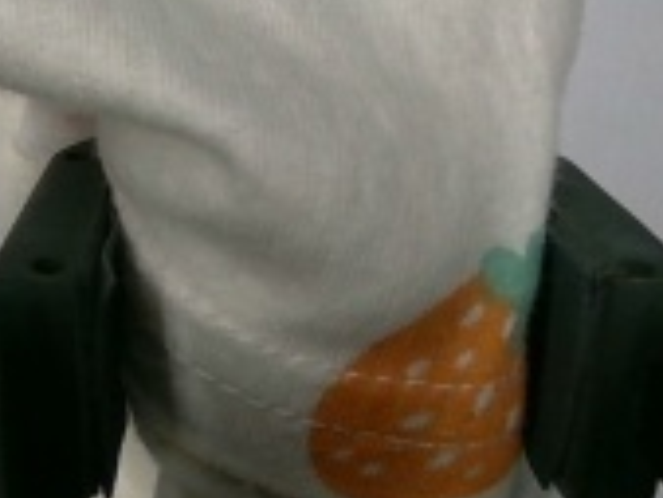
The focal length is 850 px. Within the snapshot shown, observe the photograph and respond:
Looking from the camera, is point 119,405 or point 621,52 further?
point 621,52

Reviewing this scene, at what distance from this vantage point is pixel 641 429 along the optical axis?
85 millimetres

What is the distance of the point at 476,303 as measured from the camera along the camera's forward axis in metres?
0.09

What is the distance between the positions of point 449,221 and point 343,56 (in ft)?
0.06

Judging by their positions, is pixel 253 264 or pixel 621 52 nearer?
pixel 253 264

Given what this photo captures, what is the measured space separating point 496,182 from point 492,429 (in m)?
0.03

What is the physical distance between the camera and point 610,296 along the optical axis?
0.08m

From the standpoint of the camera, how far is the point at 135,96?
76 millimetres

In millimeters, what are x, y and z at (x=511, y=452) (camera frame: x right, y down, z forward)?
(19, 21, 93)

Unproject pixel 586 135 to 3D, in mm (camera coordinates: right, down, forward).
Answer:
(61, -28, 213)

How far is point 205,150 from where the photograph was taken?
0.254 feet

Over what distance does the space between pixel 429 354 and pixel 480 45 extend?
0.03 metres

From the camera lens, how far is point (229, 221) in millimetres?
79

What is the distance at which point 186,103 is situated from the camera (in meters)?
0.08

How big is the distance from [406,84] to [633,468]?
0.140 feet

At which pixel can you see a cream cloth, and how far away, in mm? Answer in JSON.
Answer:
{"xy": [315, 92], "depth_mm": 79}

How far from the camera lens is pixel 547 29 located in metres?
0.09
